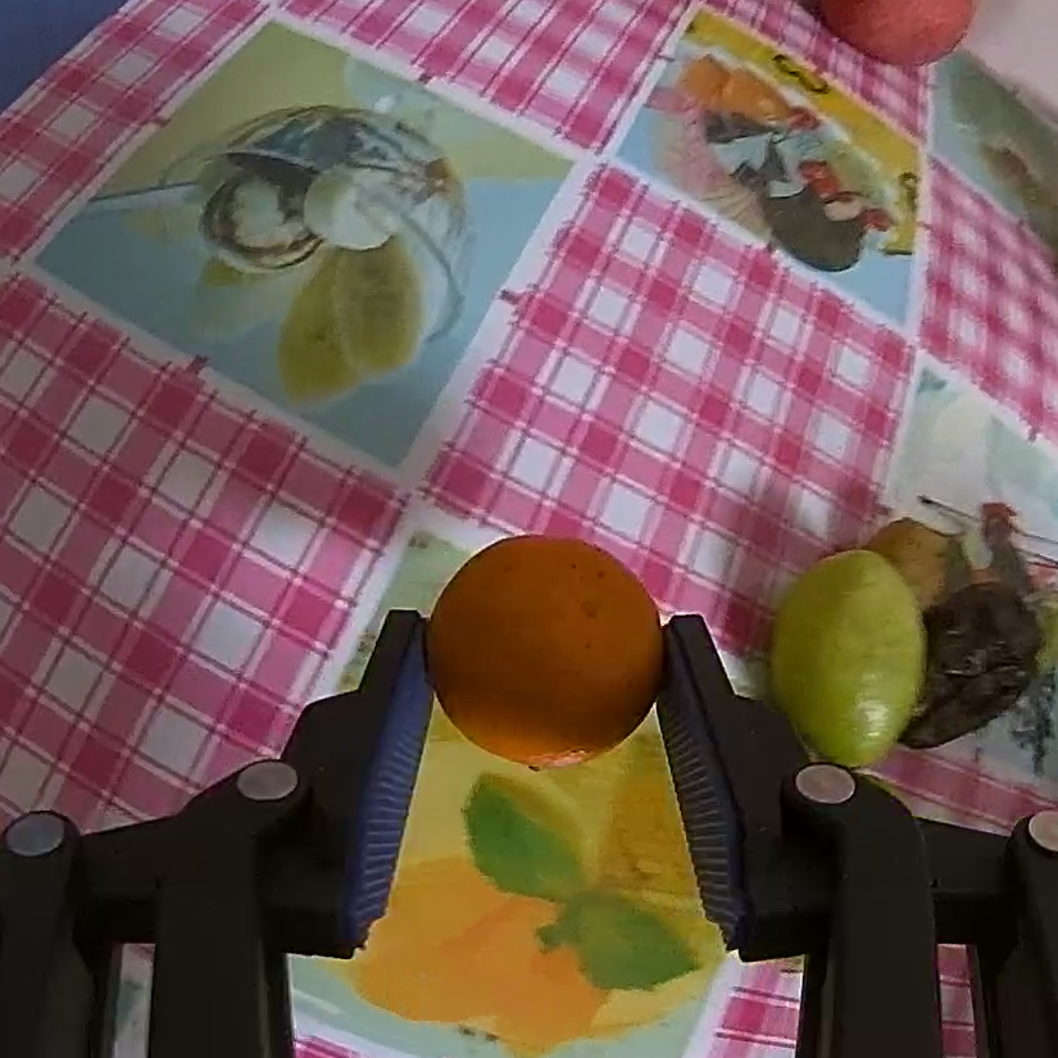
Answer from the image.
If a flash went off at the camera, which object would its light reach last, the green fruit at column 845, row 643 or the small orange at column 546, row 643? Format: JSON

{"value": "the green fruit"}

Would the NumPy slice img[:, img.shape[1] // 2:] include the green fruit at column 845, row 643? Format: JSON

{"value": "yes"}

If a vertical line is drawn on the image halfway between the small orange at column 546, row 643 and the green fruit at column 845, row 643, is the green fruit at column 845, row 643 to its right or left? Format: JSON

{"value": "right"}

